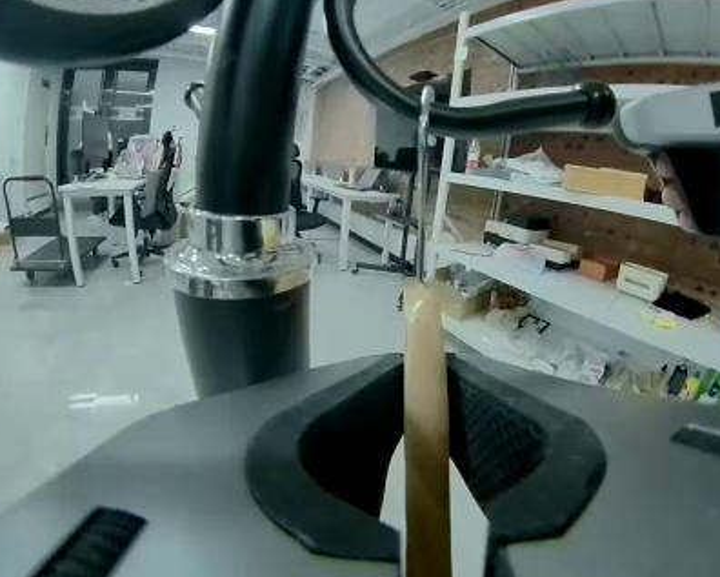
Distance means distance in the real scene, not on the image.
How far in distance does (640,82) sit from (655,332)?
1335 millimetres

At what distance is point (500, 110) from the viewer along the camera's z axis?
0.07 meters

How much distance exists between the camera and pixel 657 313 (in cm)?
73.5

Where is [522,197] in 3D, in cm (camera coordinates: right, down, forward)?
(112.0, -59.8, 159.9)

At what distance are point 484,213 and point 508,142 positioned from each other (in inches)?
22.83

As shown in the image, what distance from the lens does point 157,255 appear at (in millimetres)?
2527

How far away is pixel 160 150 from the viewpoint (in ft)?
6.56

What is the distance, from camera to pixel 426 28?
1.91 meters

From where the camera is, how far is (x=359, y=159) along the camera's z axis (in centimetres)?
341.1

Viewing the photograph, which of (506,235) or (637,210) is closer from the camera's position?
(637,210)

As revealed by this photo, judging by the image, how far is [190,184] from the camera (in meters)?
2.22

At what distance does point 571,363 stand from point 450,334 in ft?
2.35

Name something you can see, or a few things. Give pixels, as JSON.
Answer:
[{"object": "rack pole", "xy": [450, 142]}]

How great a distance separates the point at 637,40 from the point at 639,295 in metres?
1.27

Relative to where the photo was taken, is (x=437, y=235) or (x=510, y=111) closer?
(x=510, y=111)

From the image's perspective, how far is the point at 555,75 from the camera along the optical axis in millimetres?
1107

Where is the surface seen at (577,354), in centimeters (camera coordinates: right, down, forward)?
(114.5, 41.9, 122.9)

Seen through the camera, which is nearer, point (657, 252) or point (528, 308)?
point (657, 252)
